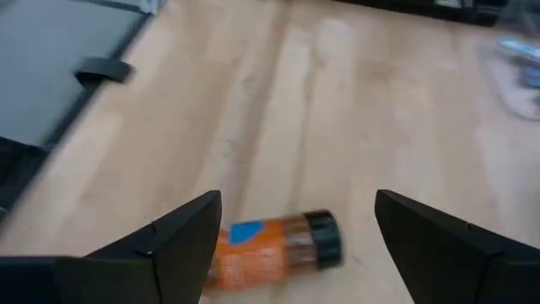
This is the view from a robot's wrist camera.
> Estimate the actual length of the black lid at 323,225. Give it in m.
In real life, the black lid at 323,225 is about 0.04 metres long.
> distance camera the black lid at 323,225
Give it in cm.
In camera coordinates, the black lid at 323,225 has a depth of 19 centimetres.
